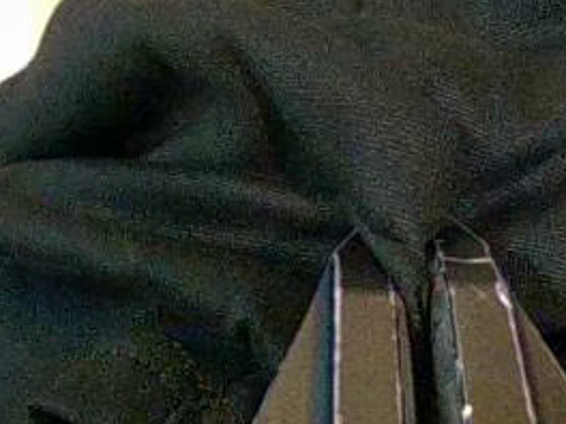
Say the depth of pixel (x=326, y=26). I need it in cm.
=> 11.5cm.
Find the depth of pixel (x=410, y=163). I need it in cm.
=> 9.7cm.
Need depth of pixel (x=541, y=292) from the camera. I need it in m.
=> 0.103m.
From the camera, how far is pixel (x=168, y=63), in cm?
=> 11.4cm.
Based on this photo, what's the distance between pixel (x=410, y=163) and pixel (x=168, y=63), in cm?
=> 3.7cm.
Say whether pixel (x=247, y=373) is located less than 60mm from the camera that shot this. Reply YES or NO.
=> NO.
